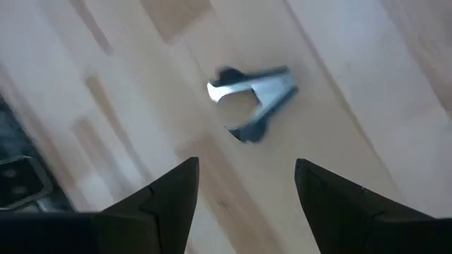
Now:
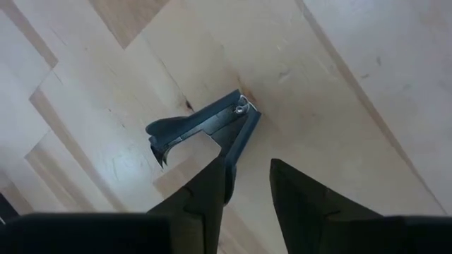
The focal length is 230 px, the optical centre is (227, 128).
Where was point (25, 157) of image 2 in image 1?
[71, 129]
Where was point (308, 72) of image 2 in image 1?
[301, 69]
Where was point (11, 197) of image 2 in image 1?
[52, 161]
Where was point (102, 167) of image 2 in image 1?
[134, 137]
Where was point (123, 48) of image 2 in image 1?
[164, 42]
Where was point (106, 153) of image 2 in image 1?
[140, 125]
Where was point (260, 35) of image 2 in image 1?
[268, 41]
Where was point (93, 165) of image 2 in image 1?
[127, 135]
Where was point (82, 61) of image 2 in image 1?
[131, 52]
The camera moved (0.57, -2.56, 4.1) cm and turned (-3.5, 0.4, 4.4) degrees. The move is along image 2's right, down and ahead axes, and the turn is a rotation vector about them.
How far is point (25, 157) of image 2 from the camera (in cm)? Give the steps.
Match in image 1: (71, 129)
Lens distortion: small
Corrected for the turn = (71, 129) rotated by (3.5, -0.4, -4.4) degrees = (69, 127)
Disparity in x = 69 − 25 = 44 px
Pixels from centre = 69 − 227 = -158 px
Depth = (focal length × move right − pixels from centre × move ahead) ÷ disparity = (230 × 0.57 − (-158) × 4.1) ÷ 44 = (131.1 − (-647.8)) ÷ 44 = 778.9 ÷ 44 = 17.7 cm
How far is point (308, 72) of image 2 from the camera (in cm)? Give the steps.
Match in image 1: (301, 69)
Lens distortion: small
Corrected for the turn = (301, 69) rotated by (3.5, -0.4, -4.4) degrees = (295, 48)
Disparity in y = 48 − 72 = -24 px
Pixels from centre = 48 − 128 = -80 px
Depth = (focal length × move down − pixels from centre × move ahead) ÷ disparity = (230 × (-2.56) − (-80) × 4.1) ÷ (-24) = (-588.8 − (-328)) ÷ (-24) = -260.8 ÷ (-24) = 10.9 cm
